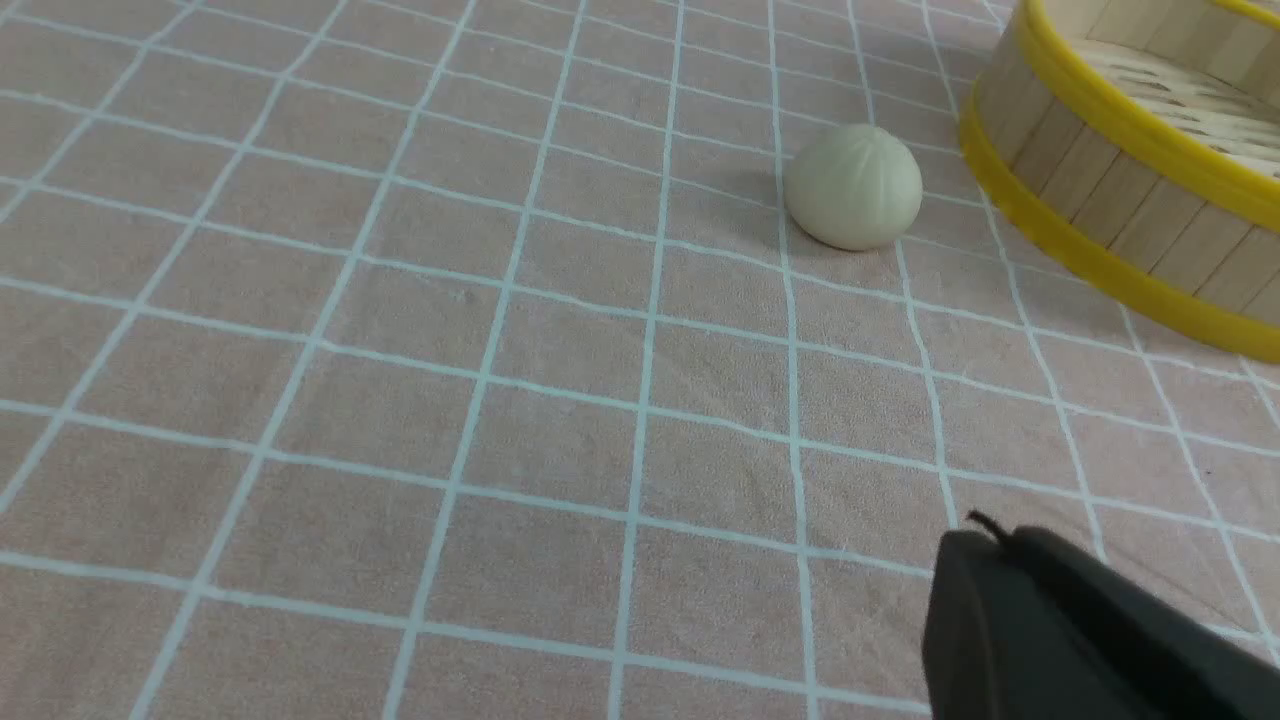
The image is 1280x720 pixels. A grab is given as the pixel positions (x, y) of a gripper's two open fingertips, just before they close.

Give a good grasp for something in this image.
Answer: [[767, 161], [929, 245]]

